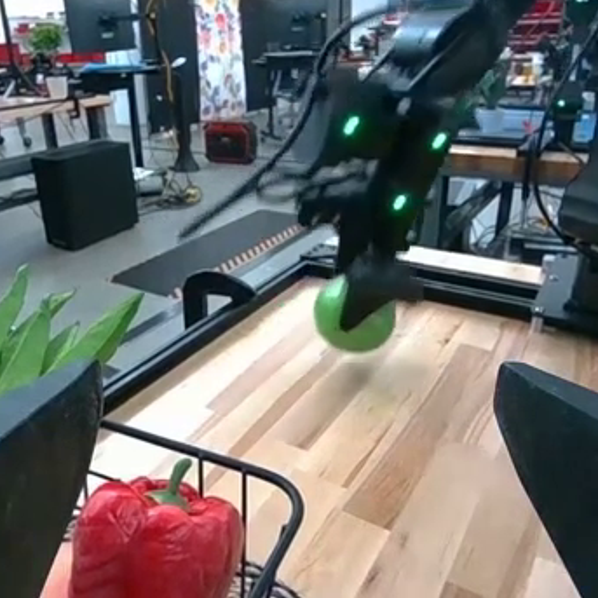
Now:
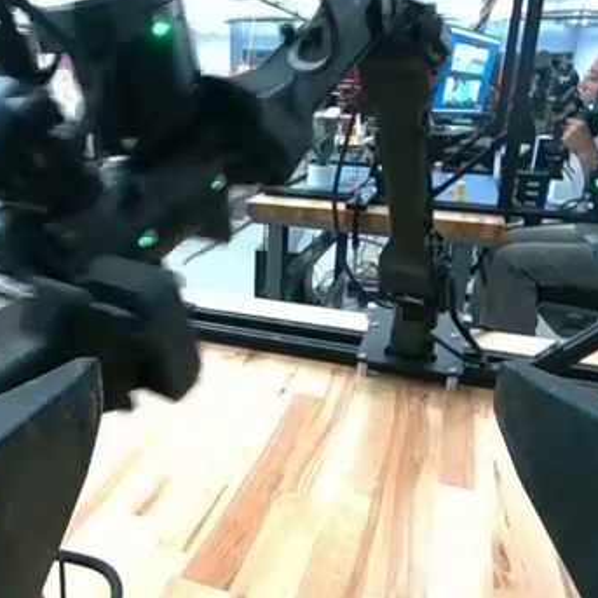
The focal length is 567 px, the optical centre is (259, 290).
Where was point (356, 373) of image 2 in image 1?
[530, 329]
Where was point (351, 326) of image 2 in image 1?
[524, 279]
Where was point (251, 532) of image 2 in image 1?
[414, 476]
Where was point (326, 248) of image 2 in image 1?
[489, 200]
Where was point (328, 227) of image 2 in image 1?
[493, 177]
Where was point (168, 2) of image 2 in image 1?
moved
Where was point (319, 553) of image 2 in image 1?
[488, 506]
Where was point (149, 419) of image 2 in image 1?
[308, 358]
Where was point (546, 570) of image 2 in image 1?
out of view
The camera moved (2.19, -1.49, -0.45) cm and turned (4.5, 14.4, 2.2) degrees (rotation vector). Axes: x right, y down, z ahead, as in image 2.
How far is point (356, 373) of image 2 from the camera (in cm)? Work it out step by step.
Same point in image 1: (530, 329)
Lens distortion: small
Corrected for the turn = (530, 329) rotated by (-4.5, -14.4, -2.2) degrees = (374, 362)
Shift in x = 374 - 356 = 18 px
Pixels from centre = 374 - 259 = 115 px
Depth = (focal length * move right - pixels from centre * move ahead) / shift = (567 * 2.19 - 115 * (-0.45)) / 18 = (1241.73 - (-51.75)) / 18 = 1293.48 / 18 = 71.9 cm
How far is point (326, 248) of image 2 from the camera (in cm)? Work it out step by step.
Same point in image 1: (489, 200)
Lens distortion: small
Corrected for the turn = (489, 200) rotated by (-4.5, -14.4, -2.2) degrees = (332, 244)
Shift in x = 332 - 326 = 6 px, too small to triangulate
Depth: about 240.9 cm
